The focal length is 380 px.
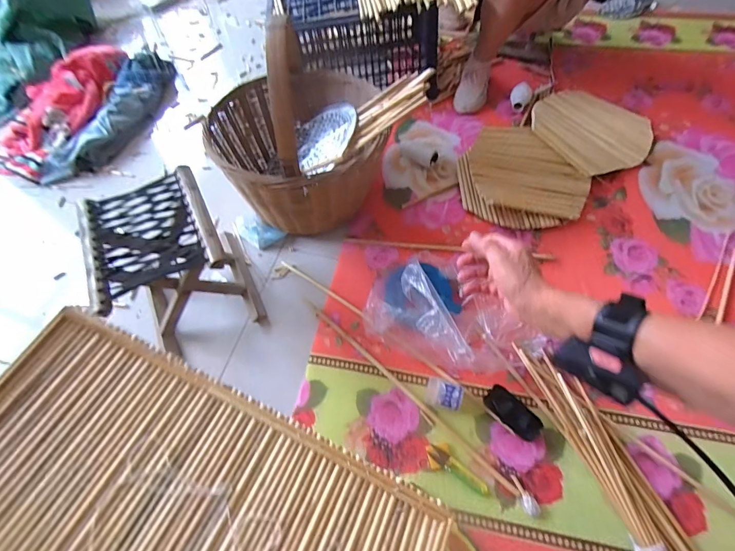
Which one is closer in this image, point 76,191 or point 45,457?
point 45,457

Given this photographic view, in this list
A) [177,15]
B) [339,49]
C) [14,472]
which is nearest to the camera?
[14,472]

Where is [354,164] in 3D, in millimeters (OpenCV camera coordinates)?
(-26, -220, 753)

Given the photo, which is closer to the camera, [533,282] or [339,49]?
[533,282]

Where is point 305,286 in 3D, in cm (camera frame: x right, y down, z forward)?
(-14.2, 2.4, 87.1)

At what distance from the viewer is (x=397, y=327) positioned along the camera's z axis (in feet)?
2.518

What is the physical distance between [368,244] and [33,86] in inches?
46.03

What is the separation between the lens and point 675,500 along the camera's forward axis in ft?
2.148

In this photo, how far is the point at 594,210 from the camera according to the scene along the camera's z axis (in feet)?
3.068

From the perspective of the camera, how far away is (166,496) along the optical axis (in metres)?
0.334

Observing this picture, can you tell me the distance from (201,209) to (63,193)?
605mm

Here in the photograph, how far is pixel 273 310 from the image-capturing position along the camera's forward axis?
2.781 ft

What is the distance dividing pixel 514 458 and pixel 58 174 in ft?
4.268

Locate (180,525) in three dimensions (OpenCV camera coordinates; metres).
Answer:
(-0.159, 0.213, 0.326)

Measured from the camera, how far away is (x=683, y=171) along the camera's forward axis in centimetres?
96.5

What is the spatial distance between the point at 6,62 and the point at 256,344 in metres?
1.337

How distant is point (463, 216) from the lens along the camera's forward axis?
94.8 cm

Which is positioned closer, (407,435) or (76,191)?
(407,435)

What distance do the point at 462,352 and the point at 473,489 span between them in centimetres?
23.2

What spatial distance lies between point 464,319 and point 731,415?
1.706 feet

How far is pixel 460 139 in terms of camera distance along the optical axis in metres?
1.074

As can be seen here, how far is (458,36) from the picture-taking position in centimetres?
128.2

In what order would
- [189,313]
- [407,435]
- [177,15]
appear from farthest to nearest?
[177,15], [189,313], [407,435]
